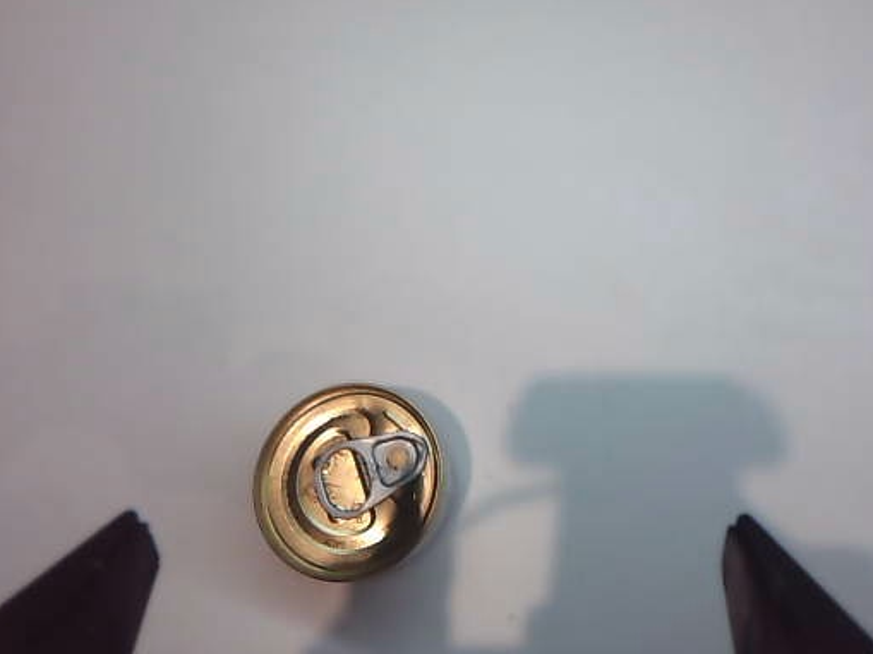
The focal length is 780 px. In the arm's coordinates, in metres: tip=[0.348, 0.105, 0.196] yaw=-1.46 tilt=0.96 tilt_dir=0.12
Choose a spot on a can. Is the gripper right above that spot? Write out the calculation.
Can: at (352, 466)
Spot straight below the gripper: (492, 565)
Offset right in the picture ≈ -0.040 m
Offset up in the picture ≈ 0.025 m
Picture right, in the arm's axes = (cos(yaw), sin(yaw)) = (cos(-1.46), sin(-1.46)) = (0.111, -0.994)
Picture up, in the arm's axes = (-sin(yaw), cos(yaw)) = (0.994, 0.111)
Move = offset right × picture right + offset up × picture up = -0.040 × (0.111, -0.994) + 0.025 × (0.994, 0.111) = (0.020, 0.043) m
New position = tip + move = (0.348, 0.105) + (0.020, 0.043) = (0.368, 0.148) m
Distance to move = √(0.020² + 0.043²) = 0.047 m
Lined up (within 0.02 m)? 0.047 ≥ 0.02, so no
